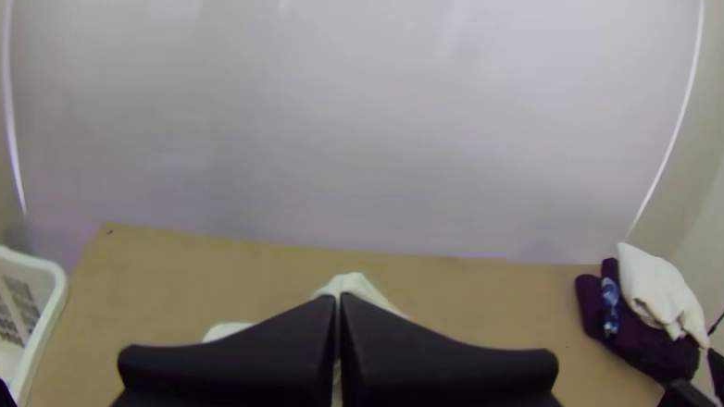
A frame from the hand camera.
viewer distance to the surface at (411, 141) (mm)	569
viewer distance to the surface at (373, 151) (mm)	566
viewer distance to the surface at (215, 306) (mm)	336
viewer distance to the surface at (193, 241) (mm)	416
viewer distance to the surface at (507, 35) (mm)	484
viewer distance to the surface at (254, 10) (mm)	401
